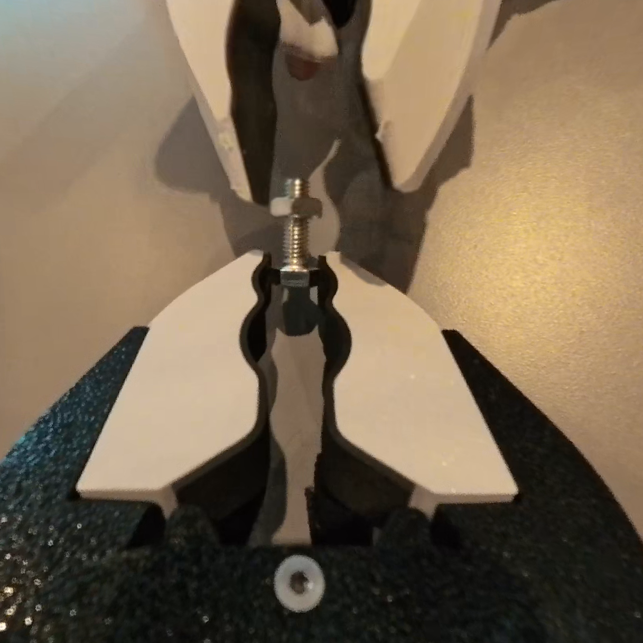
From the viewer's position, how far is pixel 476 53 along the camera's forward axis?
7.2cm

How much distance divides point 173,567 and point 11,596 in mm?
20

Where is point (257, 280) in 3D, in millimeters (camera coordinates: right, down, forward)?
(-18, -12, 111)

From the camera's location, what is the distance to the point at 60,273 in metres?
0.173

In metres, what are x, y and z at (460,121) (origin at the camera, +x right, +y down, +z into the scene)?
(0.048, -0.072, 0.148)

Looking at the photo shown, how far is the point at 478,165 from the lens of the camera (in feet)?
0.470

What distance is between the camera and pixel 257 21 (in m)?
0.090

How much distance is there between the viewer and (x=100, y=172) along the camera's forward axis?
18.0cm

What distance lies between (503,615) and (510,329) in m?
0.093

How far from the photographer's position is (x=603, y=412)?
0.402ft

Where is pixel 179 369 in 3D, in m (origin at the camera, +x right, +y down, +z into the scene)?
(-0.028, 0.009, 0.083)

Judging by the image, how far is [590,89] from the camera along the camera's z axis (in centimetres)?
14.0

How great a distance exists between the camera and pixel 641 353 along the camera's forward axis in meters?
0.123

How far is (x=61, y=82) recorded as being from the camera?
0.198 m

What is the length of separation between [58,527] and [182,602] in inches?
0.89
